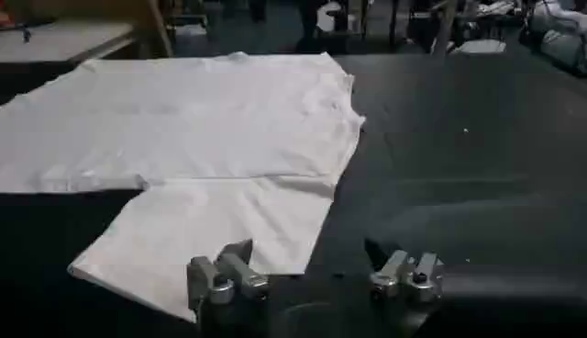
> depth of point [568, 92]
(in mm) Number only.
491
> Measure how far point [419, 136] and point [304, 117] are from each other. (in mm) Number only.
167
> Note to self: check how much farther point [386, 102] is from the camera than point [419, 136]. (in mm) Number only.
90
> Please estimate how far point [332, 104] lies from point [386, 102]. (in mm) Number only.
92
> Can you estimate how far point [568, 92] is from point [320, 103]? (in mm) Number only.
412
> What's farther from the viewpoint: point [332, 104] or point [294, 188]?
point [332, 104]
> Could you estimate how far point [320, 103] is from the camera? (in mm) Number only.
494
